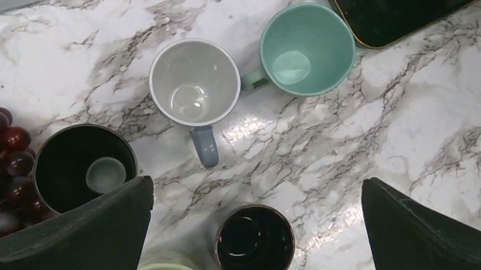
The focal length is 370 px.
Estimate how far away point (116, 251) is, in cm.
11.6
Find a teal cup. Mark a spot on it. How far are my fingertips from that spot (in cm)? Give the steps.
Where the fingertips would meet: pixel (256, 186), depth ≈ 14.9 cm
Teal cup: pixel (308, 46), depth ≈ 38.7 cm
Forward = object depth − fingertip depth = 38.7 − 14.9 = 23.8 cm
Right of the fingertips ≈ 4.5 cm
Down from the fingertips ≈ -11.5 cm
Straight-line distance = √(forward² + right² + down²) = √(23.8² + 4.5² + (-11.5)²) = 26.8 cm
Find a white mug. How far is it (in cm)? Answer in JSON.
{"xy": [194, 77], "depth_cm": 33.6}
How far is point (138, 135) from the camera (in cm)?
35.0
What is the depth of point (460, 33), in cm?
46.5
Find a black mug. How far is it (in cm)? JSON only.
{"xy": [253, 238], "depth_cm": 34.4}
